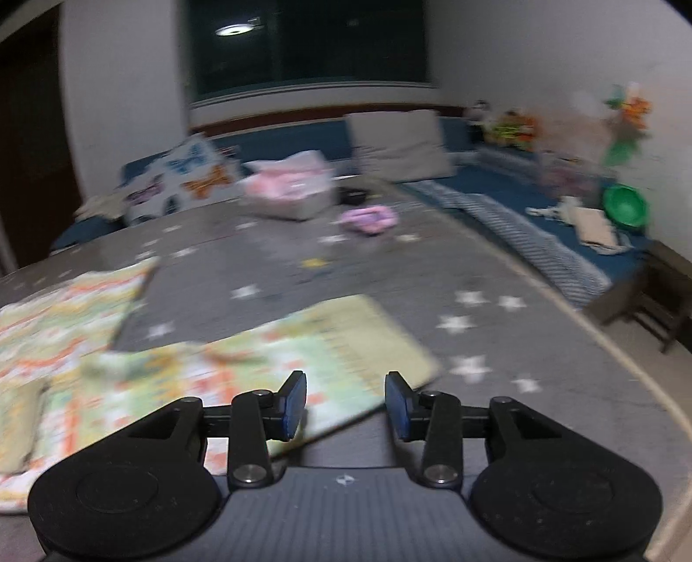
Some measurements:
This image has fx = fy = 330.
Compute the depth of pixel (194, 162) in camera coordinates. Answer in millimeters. 1428mm
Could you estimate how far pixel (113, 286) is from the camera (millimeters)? 309mm
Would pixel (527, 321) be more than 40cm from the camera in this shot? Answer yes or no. no
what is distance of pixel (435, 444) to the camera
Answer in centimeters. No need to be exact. 6cm
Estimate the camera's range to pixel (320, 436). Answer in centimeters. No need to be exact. 16cm
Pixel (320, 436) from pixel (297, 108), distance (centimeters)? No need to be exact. 244cm
